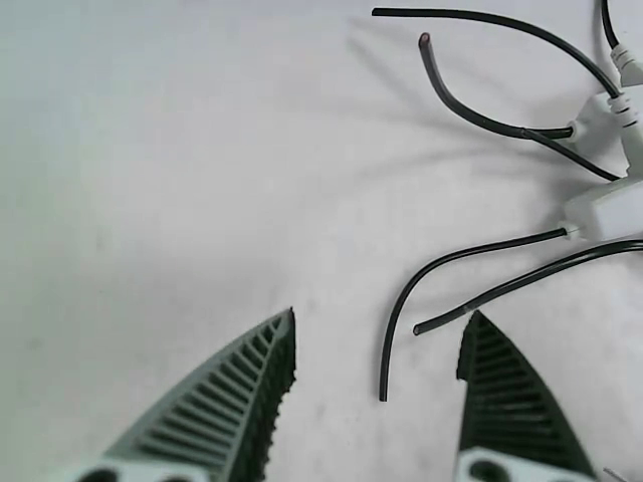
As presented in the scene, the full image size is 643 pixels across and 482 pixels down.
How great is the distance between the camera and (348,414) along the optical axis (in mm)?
181

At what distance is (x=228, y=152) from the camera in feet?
0.675

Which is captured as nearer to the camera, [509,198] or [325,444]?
[325,444]

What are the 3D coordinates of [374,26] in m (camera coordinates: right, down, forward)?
(0.031, -0.103, 0.226)

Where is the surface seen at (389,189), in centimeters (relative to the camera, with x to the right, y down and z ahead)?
(3.5, -2.1, 20.5)

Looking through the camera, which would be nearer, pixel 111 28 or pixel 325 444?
pixel 325 444

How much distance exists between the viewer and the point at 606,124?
19.7 cm

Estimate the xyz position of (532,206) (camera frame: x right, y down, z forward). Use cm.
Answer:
(10.0, -1.3, 20.7)

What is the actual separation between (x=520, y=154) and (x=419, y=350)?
0.104m

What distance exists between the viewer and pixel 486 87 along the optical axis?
22.3cm

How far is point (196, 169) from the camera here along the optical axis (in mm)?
203

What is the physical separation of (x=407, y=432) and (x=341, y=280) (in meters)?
0.065

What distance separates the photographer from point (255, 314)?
0.619ft

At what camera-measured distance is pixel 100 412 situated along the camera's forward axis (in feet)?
0.582

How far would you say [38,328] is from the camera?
0.184 metres

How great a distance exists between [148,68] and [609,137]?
20.9 centimetres

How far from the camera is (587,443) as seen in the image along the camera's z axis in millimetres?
182

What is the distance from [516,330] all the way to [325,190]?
0.328 feet

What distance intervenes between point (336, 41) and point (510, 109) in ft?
0.297

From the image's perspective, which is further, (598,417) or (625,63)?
(625,63)

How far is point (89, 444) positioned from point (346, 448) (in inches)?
3.86
